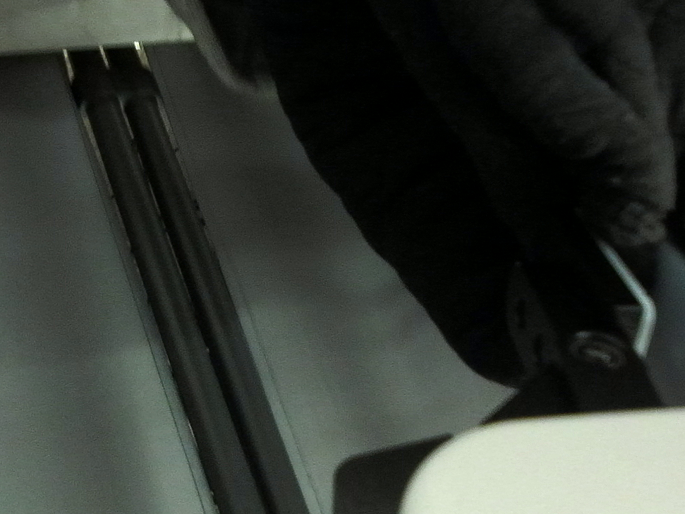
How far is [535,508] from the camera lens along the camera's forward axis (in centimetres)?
7.2

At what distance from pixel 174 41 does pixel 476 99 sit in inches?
12.83

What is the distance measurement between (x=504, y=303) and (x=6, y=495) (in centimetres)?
25.8

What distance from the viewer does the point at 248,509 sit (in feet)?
1.15

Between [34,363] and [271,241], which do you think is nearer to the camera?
[34,363]

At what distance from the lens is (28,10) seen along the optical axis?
373 mm

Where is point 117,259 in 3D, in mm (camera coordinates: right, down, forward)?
(-119, 1, 386)

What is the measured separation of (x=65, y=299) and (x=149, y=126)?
0.372 ft

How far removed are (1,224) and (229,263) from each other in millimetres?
121

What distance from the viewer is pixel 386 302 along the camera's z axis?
0.44 m

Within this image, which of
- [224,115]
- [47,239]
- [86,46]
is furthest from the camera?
[224,115]

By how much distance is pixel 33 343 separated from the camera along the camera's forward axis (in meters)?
0.36

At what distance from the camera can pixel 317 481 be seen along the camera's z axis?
0.38 meters

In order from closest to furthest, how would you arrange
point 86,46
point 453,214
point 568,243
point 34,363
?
1. point 568,243
2. point 453,214
3. point 34,363
4. point 86,46

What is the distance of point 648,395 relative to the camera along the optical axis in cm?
10.6

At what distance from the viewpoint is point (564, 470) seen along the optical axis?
7.5 cm

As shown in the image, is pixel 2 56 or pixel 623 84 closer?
pixel 623 84

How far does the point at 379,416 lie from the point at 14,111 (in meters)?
0.26

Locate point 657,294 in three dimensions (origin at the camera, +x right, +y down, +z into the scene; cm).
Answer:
(5.7, 0.7, 13.9)

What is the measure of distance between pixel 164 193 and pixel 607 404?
1.100 ft

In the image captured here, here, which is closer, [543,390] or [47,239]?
[543,390]

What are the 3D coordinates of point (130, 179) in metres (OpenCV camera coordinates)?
(-0.116, -0.042, 0.401)

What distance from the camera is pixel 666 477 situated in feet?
0.24
